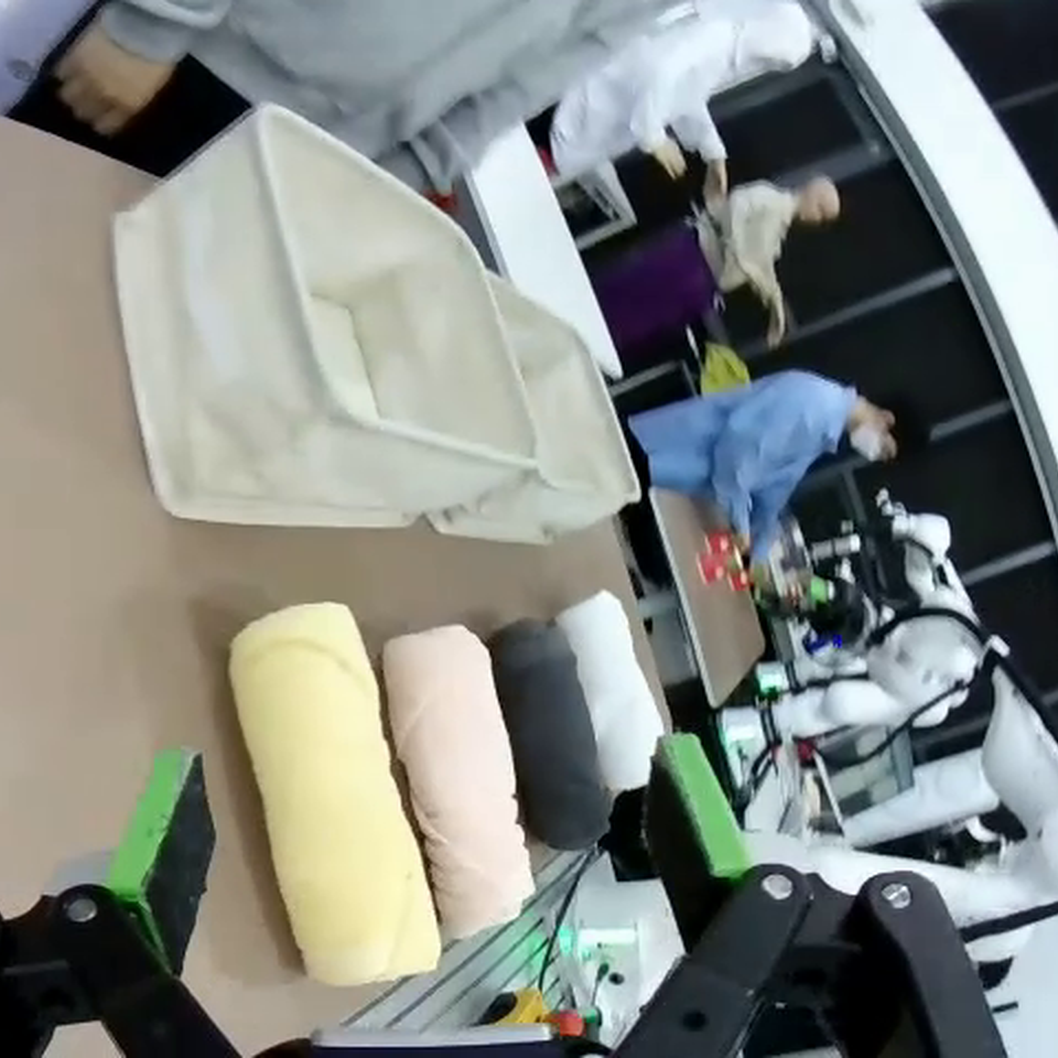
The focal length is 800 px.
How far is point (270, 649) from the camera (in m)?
0.416
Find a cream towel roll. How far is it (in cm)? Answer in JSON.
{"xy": [446, 715], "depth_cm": 53.6}
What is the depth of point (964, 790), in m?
2.784
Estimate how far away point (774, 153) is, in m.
3.915
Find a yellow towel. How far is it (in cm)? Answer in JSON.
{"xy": [347, 858], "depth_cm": 39.5}
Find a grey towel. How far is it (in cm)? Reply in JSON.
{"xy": [563, 794], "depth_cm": 65.9}
